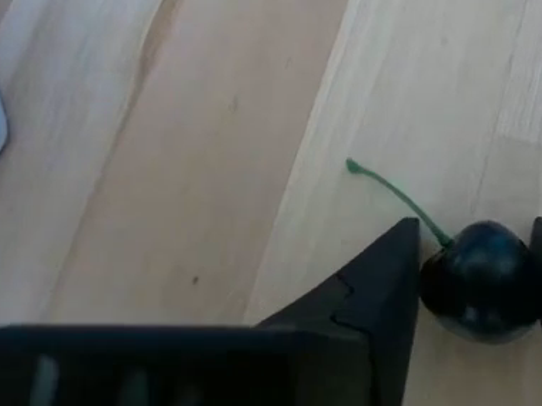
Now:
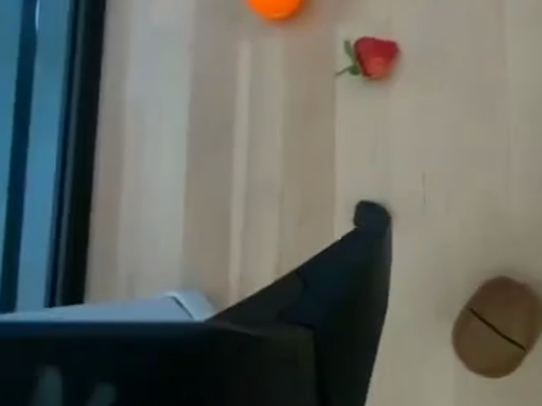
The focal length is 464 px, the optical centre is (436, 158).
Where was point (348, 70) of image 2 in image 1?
out of view
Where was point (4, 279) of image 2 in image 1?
out of view
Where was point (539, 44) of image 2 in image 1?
out of view
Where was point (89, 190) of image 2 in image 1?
out of view
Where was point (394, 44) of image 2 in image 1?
out of view
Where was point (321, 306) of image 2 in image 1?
on the gripper
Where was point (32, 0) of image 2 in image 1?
out of view
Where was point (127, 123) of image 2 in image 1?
out of view
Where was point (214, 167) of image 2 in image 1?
out of view
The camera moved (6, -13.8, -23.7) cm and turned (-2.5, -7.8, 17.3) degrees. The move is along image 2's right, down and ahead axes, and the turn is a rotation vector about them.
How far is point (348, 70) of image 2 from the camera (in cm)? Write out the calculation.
Match in image 1: out of view, so can't triangulate
Depth ≈ 37.3 cm
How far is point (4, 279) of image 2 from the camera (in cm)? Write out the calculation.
Match in image 1: out of view, so can't triangulate
Depth ≈ 42.1 cm
